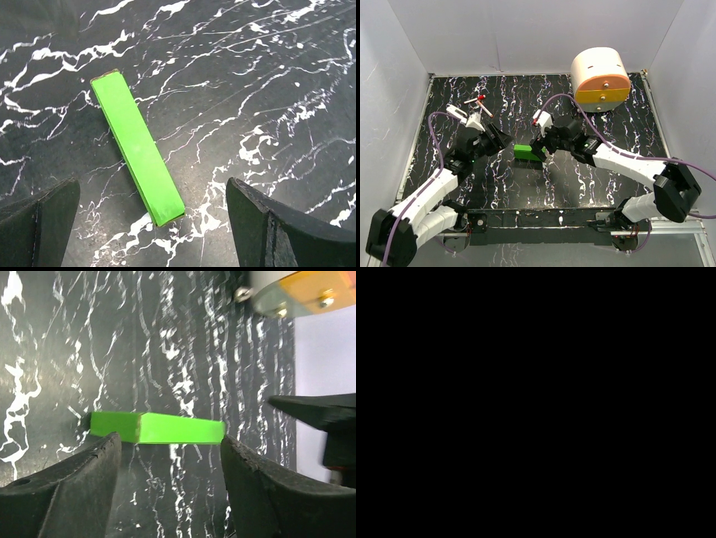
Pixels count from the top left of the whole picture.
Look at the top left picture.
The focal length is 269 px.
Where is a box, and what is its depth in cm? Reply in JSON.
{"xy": [137, 149], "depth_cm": 20.5}
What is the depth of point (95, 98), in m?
0.295
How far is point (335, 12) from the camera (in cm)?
32.1
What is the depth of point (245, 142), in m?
0.293
